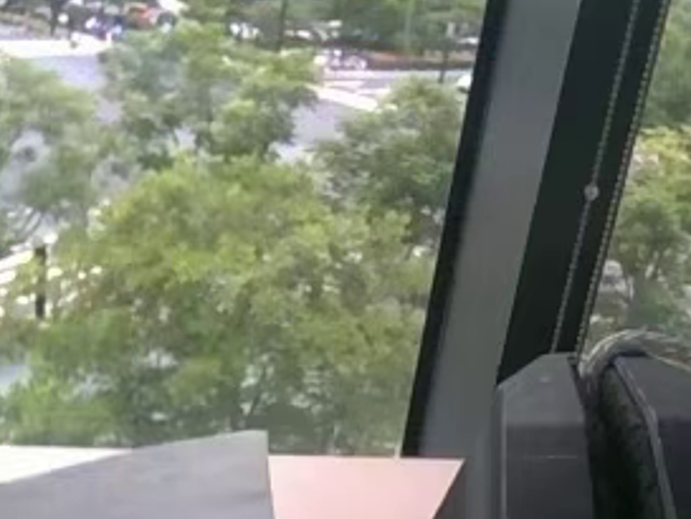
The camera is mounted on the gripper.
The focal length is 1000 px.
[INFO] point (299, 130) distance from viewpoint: 95.4 cm
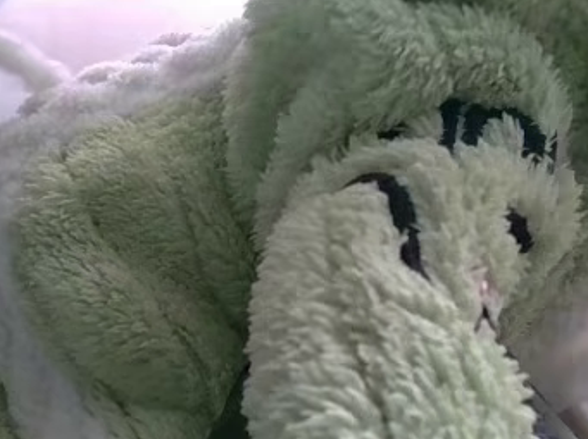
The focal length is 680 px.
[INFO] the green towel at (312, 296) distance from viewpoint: 5.6 cm
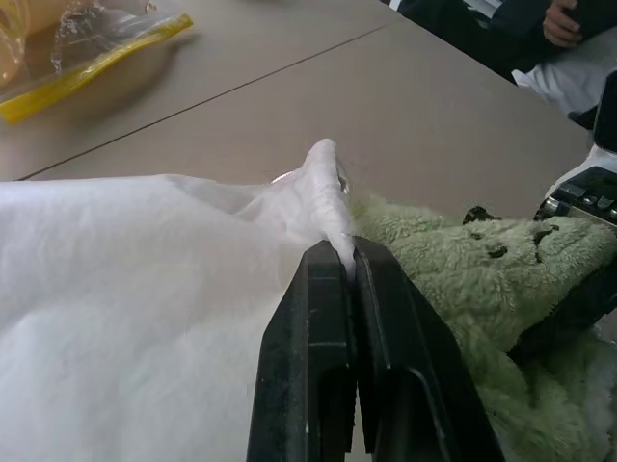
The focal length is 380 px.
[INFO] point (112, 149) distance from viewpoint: 20.9 cm
